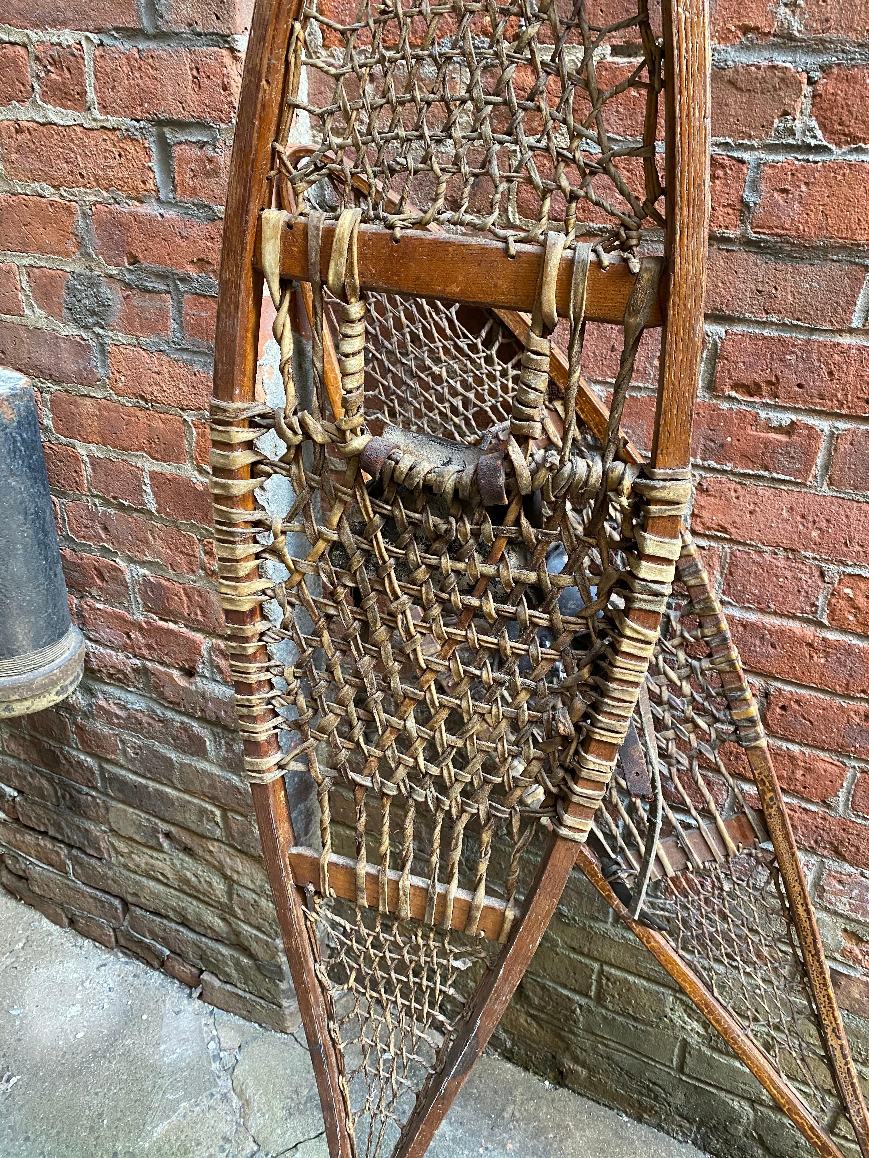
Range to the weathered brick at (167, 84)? 145.2 cm.
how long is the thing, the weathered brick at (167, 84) 19.0 cm.
